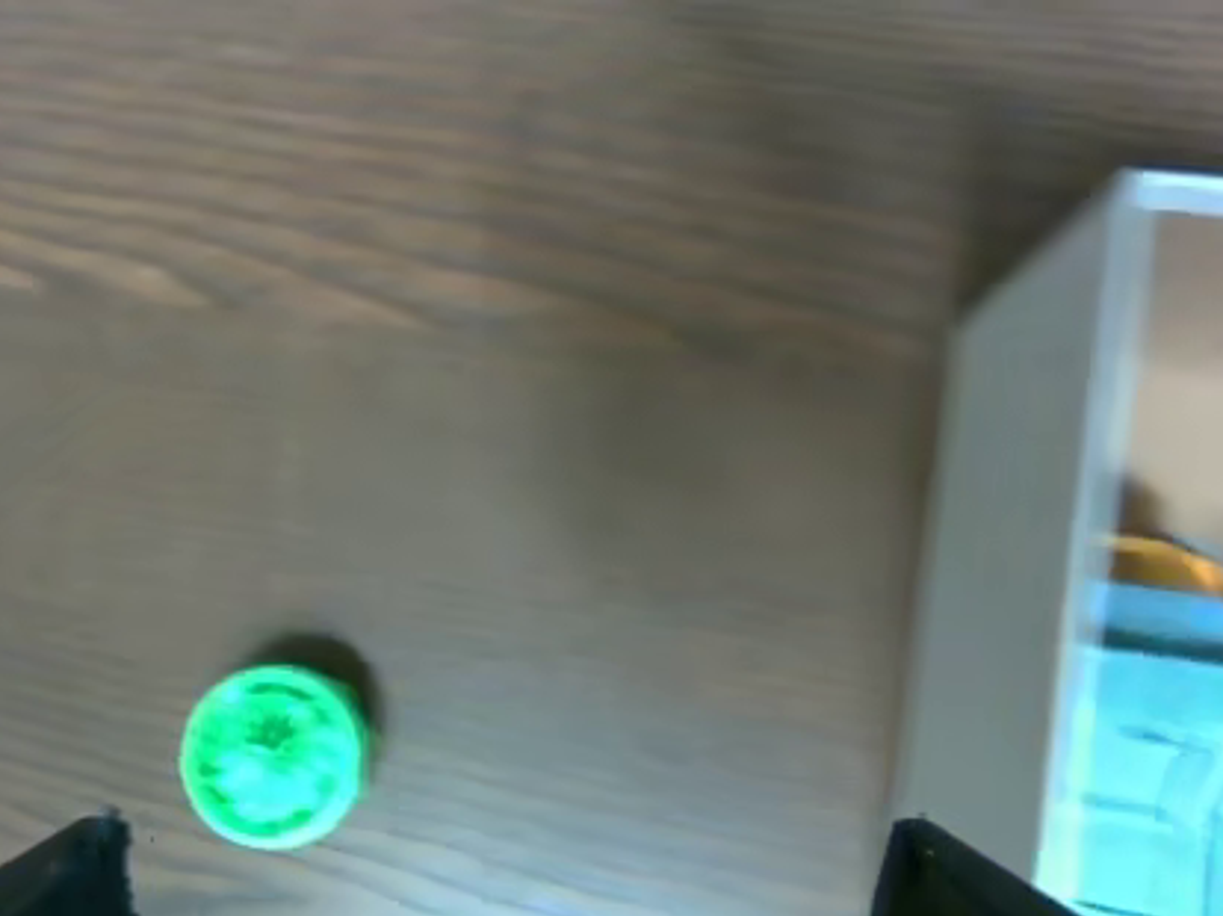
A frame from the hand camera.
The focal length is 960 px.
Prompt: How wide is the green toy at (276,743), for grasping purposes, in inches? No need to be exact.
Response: I'd say 2 in.

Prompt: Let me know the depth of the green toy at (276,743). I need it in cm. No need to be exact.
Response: 28 cm, roughly.

